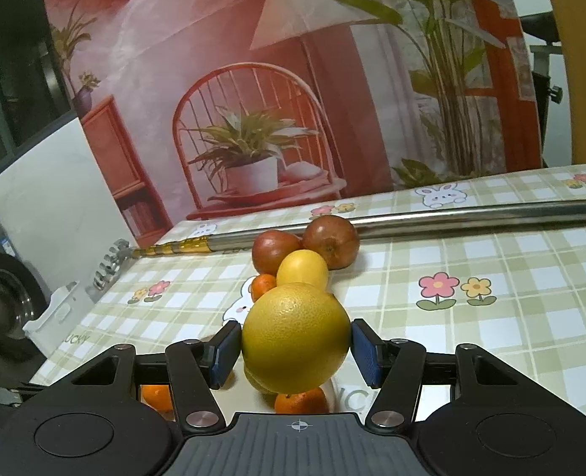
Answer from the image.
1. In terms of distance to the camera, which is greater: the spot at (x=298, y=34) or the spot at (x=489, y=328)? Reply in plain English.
That's the spot at (x=298, y=34).
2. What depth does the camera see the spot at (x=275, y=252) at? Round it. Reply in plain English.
The depth is 36cm.
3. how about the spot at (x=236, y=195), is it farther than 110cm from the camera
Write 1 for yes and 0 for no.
0
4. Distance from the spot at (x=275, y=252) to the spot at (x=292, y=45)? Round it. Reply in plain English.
Roughly 51cm.
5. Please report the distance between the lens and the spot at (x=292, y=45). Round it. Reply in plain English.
It's about 61cm away.
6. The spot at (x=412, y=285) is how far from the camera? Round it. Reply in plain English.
Looks like 31cm.
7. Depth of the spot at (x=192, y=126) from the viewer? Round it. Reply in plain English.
Around 76cm.
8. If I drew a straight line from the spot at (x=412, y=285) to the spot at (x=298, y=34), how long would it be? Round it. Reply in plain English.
It comes to 58cm.
